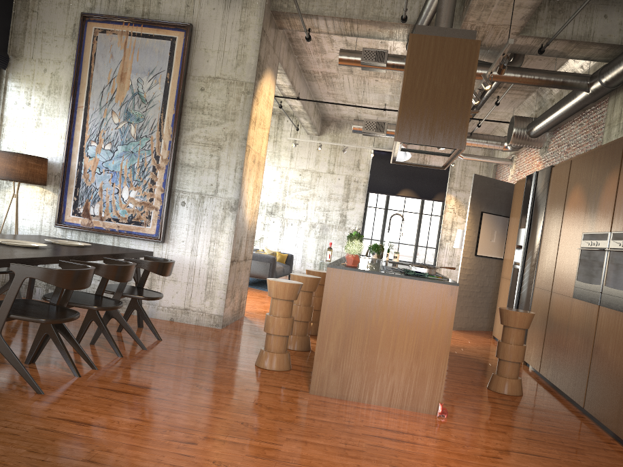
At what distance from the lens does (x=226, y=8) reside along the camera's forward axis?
8.58 meters

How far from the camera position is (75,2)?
347 inches

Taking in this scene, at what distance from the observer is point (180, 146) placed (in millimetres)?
8627

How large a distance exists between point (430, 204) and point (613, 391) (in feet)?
45.4

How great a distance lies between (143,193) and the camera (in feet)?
28.3

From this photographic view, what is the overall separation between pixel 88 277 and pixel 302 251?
14772 millimetres

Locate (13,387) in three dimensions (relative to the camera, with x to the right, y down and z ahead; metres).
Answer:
(-2.36, 1.22, 4.72)

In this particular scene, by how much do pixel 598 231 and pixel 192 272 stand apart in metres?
5.27

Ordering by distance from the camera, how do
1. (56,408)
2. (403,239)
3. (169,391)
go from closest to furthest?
1. (56,408)
2. (169,391)
3. (403,239)

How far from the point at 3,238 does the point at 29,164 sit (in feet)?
6.26

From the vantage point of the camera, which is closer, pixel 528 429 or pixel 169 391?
pixel 169 391

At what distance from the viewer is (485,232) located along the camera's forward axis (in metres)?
12.2

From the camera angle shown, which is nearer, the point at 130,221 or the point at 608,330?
the point at 608,330

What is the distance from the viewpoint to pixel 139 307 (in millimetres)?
7286

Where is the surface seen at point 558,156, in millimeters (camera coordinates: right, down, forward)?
(4931, -1530, 12118)

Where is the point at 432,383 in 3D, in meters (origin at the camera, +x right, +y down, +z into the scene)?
(1.13, 1.40, 5.63)

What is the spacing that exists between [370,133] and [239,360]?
9681mm

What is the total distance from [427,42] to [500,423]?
12.0ft

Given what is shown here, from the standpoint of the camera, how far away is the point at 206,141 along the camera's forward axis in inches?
338

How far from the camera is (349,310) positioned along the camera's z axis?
18.8ft

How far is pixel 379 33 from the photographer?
9.22m

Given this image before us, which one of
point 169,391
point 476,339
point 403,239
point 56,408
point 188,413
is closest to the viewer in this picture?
point 56,408

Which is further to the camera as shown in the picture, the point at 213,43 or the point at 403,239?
the point at 403,239
